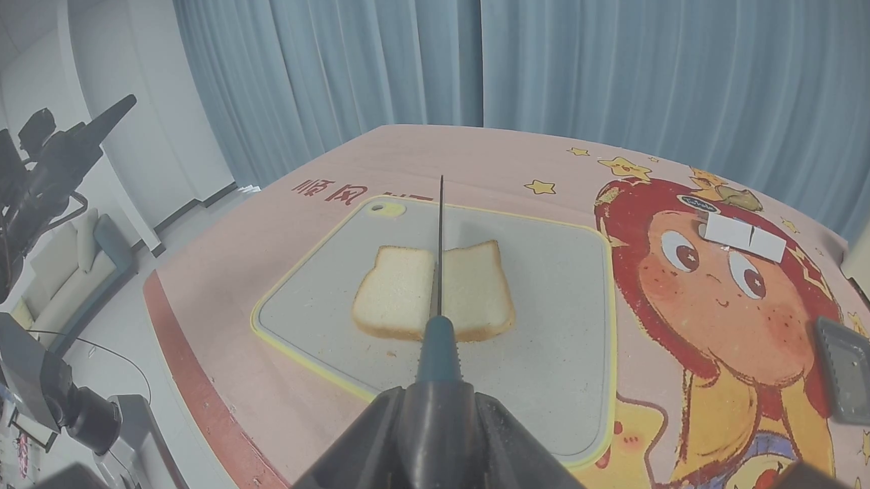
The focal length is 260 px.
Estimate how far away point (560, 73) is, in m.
0.710
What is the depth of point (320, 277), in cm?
20.8
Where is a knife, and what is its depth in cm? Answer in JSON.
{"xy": [439, 258], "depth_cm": 20.3}
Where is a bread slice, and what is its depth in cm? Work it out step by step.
Position in the image: (401, 292)
Opposite edges: (358, 287), (431, 297)
Size in the image = √((431 - 358)² + (297 - 287)²) = 74 px
Physical size ≈ 5.1 cm
Depth = focal length · physical size / size in the image = 260 · 5.1 / 74 = 17.9 cm
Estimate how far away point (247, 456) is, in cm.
10.7
